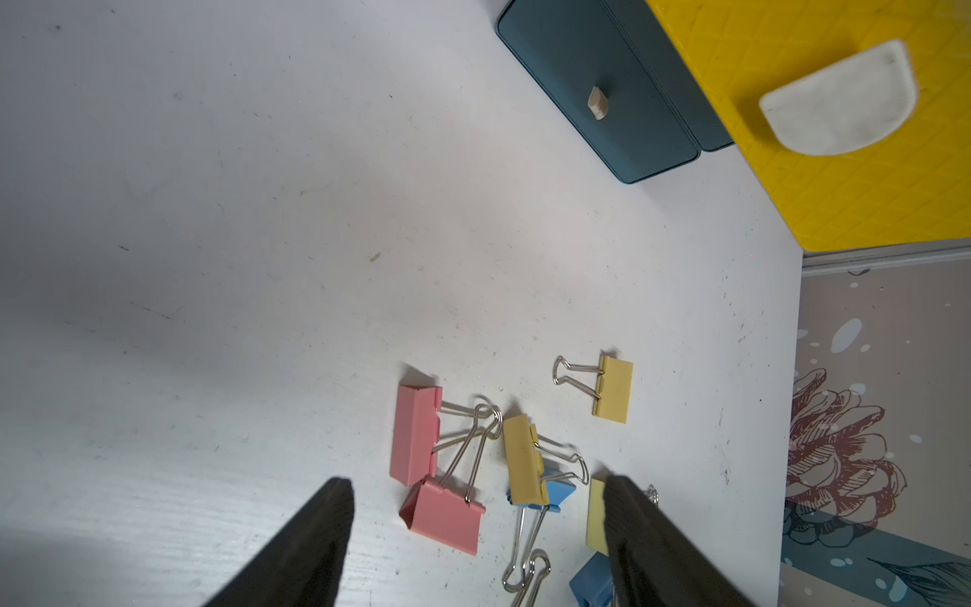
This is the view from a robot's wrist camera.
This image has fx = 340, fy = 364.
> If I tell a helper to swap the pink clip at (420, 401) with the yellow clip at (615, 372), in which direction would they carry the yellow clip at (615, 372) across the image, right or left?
left
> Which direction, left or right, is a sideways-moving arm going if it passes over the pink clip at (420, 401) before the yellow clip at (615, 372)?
right
